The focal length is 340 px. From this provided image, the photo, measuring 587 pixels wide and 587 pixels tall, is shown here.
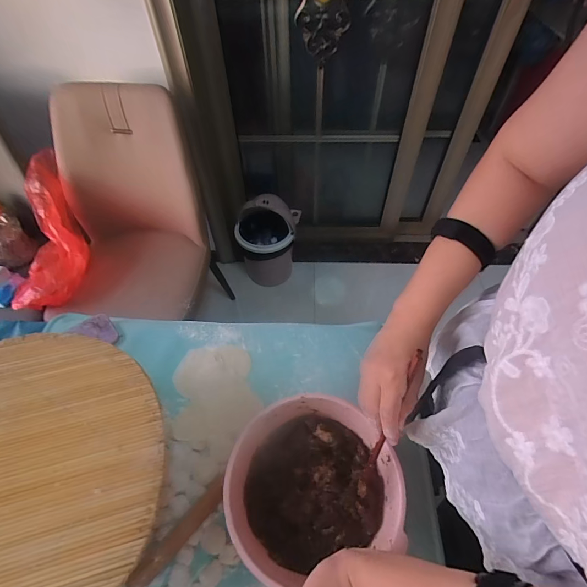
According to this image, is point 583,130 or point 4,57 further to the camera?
point 4,57

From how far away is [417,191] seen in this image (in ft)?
5.622

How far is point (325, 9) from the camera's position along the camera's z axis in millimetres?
1143

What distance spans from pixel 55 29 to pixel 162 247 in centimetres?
77.8

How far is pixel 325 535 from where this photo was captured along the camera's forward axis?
16.66 inches

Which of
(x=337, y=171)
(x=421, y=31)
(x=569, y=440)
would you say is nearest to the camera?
(x=569, y=440)

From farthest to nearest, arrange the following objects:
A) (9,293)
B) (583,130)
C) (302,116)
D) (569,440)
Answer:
(302,116) > (9,293) > (583,130) > (569,440)

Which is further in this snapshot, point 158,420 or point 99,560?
point 158,420

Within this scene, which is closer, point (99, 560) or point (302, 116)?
point (99, 560)

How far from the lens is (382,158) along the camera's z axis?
1700 millimetres

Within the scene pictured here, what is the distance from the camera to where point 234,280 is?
2.088 metres

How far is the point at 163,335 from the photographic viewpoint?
2.185 ft

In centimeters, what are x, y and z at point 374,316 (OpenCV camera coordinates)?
(57.1, 15.9, 241.7)

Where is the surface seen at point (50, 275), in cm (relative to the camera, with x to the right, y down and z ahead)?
(-71.1, -5.3, 101.7)

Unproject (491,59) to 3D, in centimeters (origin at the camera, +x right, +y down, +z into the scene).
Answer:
(70.5, -83.5, 121.7)

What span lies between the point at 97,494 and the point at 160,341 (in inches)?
11.51

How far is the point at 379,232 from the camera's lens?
1864 mm

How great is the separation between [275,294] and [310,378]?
5.446ft

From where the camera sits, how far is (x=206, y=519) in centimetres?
47.4

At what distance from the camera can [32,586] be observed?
0.352 meters

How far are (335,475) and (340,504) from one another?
3.5 cm

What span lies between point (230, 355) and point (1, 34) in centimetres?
140.9

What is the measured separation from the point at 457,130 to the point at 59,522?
5.523 feet
